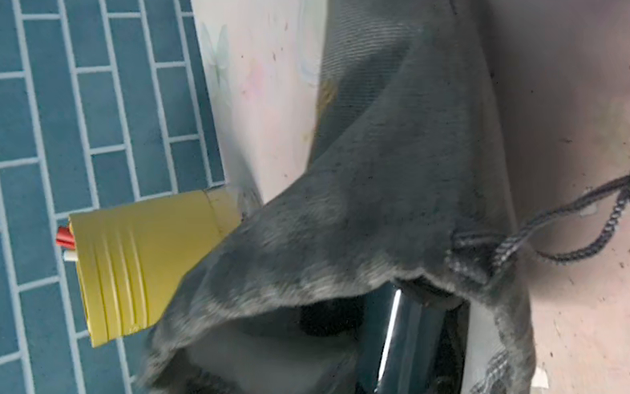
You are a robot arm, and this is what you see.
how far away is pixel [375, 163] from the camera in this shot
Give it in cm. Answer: Pixel [375, 163] sits about 17.3 cm away.
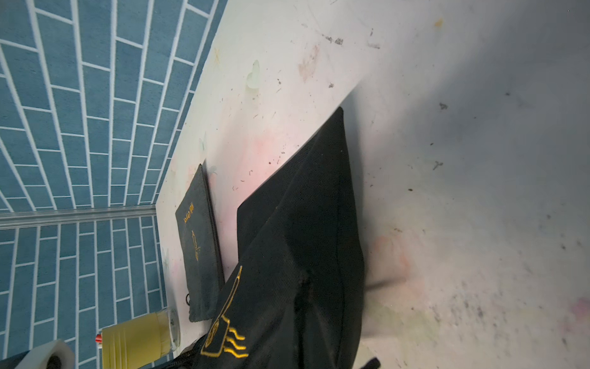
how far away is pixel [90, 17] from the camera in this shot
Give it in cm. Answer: Pixel [90, 17] sits about 31.4 cm away.
